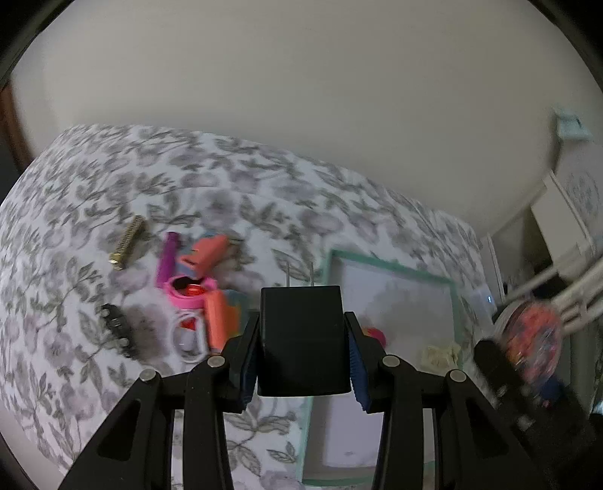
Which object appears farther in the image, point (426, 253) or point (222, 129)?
point (222, 129)

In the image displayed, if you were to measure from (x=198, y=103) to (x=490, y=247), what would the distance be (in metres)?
0.774

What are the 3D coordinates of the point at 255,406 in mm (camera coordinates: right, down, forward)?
(-48, 158, 210)

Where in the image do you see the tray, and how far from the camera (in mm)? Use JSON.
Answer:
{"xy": [392, 271], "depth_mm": 321}

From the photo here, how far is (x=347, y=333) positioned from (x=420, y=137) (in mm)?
423

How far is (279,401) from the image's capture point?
21.9 cm

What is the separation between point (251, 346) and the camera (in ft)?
0.284

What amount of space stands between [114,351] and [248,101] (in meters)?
0.460

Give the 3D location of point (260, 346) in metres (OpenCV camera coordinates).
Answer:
(-0.017, 0.037, 0.093)

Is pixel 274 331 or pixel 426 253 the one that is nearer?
pixel 274 331

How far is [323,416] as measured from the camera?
0.216m

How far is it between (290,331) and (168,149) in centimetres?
44.1

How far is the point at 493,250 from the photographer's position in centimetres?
44.7

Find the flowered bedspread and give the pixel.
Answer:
(94,180)

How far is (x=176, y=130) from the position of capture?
393 mm

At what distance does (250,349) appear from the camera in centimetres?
8.4

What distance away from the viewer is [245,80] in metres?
0.324

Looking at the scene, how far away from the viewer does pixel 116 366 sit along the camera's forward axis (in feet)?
0.605
